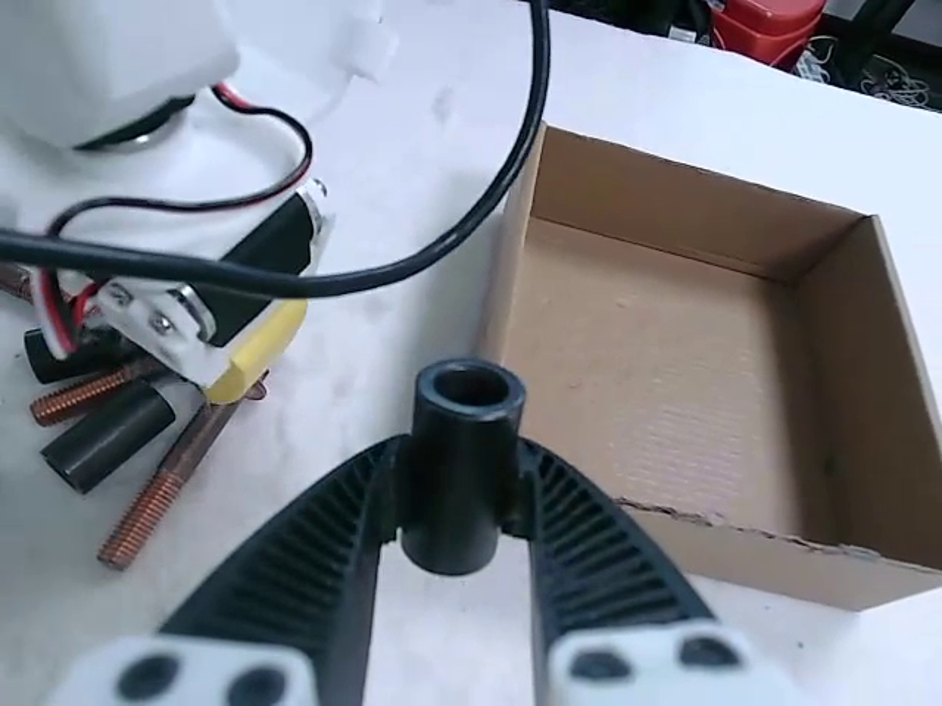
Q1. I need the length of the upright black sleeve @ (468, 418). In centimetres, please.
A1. 4.2 cm or so.

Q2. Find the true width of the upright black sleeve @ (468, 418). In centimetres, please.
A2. I'd put it at 2.2 cm.

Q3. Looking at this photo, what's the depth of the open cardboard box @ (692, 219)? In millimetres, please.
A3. Depth: 280 mm.

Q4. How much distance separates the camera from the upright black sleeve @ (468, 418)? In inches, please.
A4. I'd say 4.4 in.

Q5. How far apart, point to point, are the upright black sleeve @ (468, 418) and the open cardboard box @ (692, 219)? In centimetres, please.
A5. approx 20.3 cm

